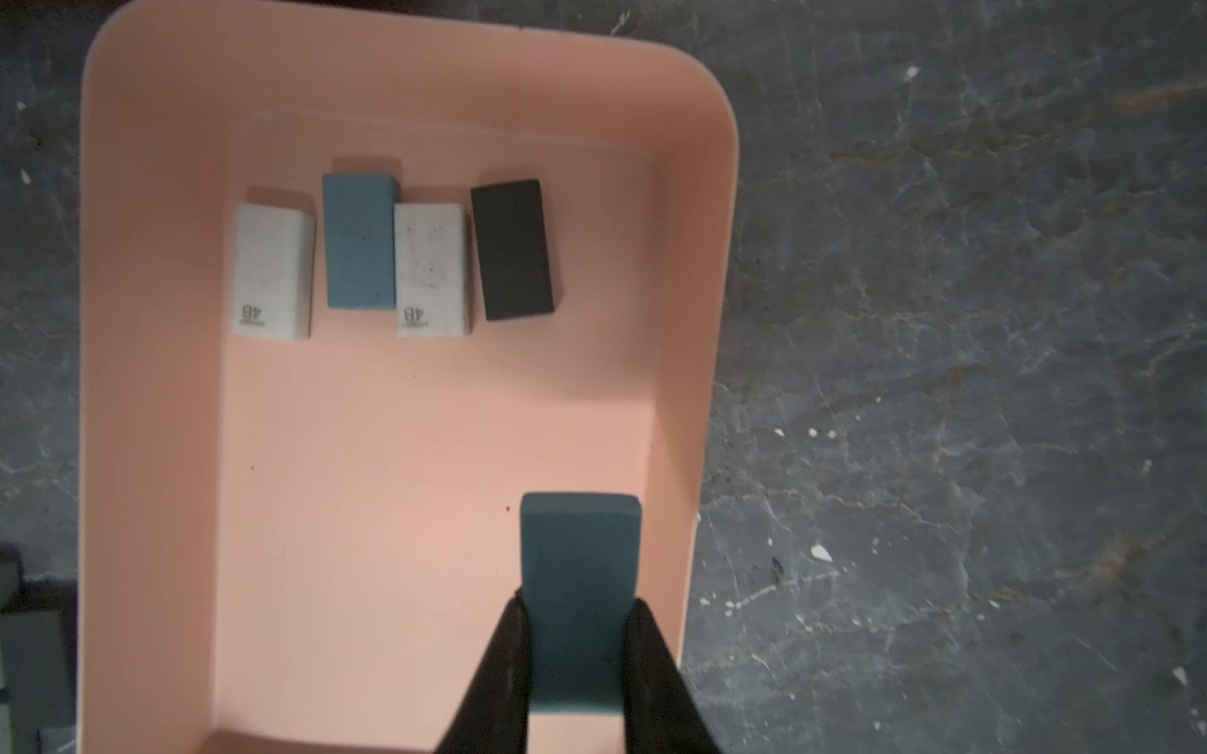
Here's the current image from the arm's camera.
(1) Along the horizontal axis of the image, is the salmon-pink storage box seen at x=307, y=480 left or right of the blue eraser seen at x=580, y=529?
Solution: Left
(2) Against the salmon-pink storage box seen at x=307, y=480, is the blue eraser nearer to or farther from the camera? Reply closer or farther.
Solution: Closer
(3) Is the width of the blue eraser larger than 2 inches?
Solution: Nope
